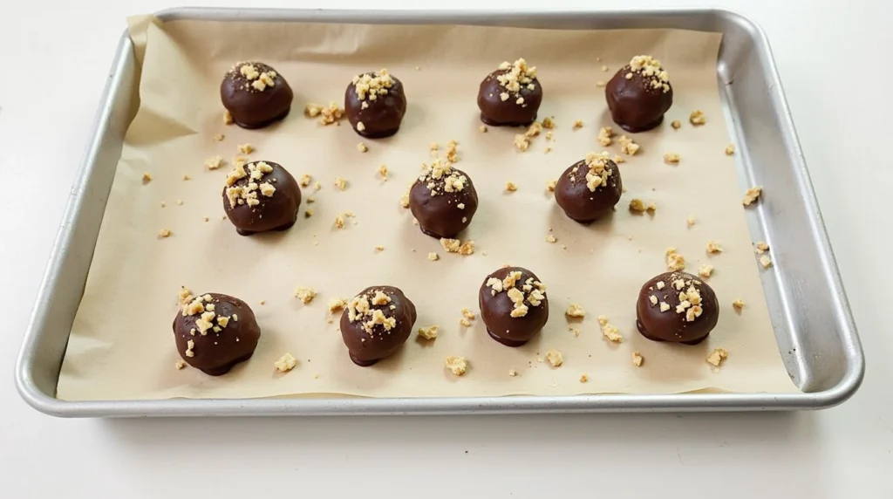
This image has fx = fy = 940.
Q1. Let me know the depth of the chocolate truffle at (215, 332).
A1. Around 0.371 m

Q2. Which has the larger distance to the camera, the point at (259, 25) or the point at (488, 365)?
A2. The point at (259, 25)

Q3. Depth of the beige parchment liner from the viewer?
A3. Around 0.416 m

Q4. the camera and the point at (209, 215) more than 1.1 m apart? (yes/no)
A4. No

Q5. is the point at (794, 290) further away than 0.6 m from cam
(yes/no)
A5. No

Q6. How far is it from the beige parchment liner at (352, 259) over to the point at (794, 290)?
A6. Around 0.190 m

